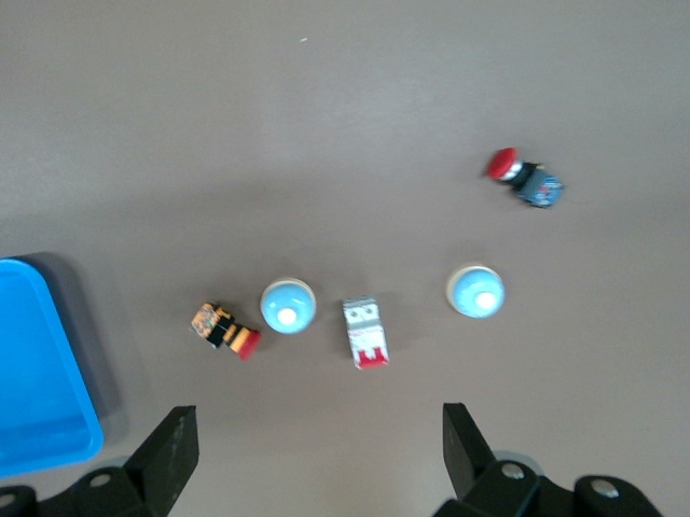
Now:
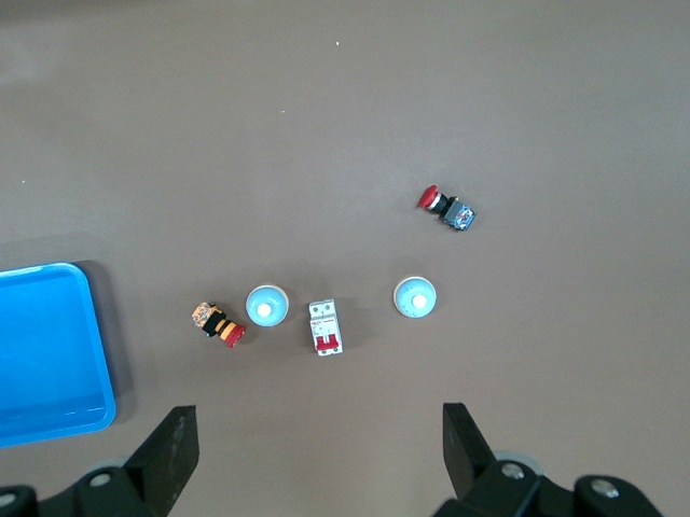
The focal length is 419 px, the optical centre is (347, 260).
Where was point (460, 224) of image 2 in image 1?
[542, 200]
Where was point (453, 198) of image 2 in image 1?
[534, 166]
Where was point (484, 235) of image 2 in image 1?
[566, 211]
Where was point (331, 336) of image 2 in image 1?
[376, 350]
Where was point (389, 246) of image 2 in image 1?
[445, 227]
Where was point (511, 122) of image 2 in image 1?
[618, 56]
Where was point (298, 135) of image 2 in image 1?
[325, 74]
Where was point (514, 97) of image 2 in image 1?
[627, 19]
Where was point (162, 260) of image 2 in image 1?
[145, 250]
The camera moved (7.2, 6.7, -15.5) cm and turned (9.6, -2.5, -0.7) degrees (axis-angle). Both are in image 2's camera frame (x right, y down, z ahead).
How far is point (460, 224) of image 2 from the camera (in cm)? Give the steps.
Match in image 1: (542, 200)
Lens distortion: small
With the camera's turn undone = (542, 200) rotated by (-9.6, 2.5, 0.7) degrees = (563, 273)
Disparity in x = 563 - 460 = 103 px
Pixels from centre = 563 - 347 = 216 px
Depth = (focal length * move right - pixels from centre * move ahead) / disparity = (419 * 7.2 - 216 * (-15.5)) / 103 = (3016.8 - (-3348)) / 103 = 6364.8 / 103 = 61.8 cm
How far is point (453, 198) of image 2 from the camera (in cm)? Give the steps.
Match in image 1: (534, 166)
Lens distortion: small
With the camera's turn undone = (534, 166) rotated by (-9.6, 2.5, 0.7) degrees = (553, 239)
Disparity in x = 553 - 453 = 100 px
Pixels from centre = 553 - 347 = 206 px
Depth = (focal length * move right - pixels from centre * move ahead) / disparity = (419 * 7.2 - 206 * (-15.5)) / 100 = (3016.8 - (-3193)) / 100 = 6209.8 / 100 = 62.1 cm
